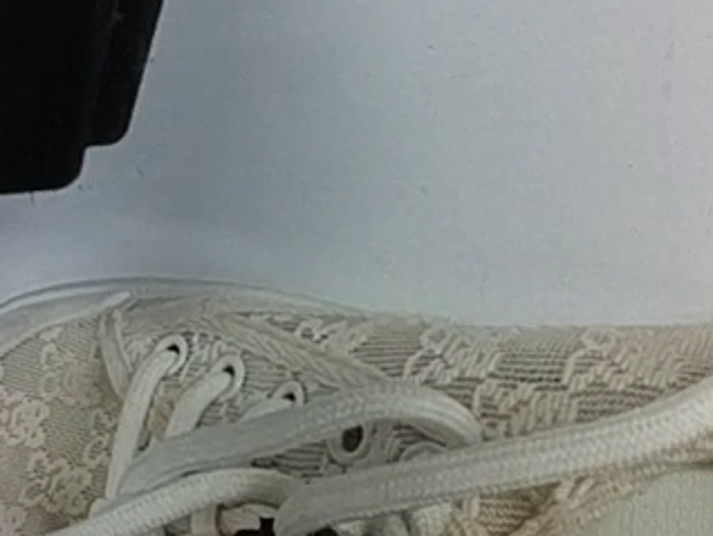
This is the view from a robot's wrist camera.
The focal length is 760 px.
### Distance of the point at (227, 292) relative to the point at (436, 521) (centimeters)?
12.1

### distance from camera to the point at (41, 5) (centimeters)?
7.0

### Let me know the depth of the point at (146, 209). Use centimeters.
22.5

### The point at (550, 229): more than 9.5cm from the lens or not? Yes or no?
yes

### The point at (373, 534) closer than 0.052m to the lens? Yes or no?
no

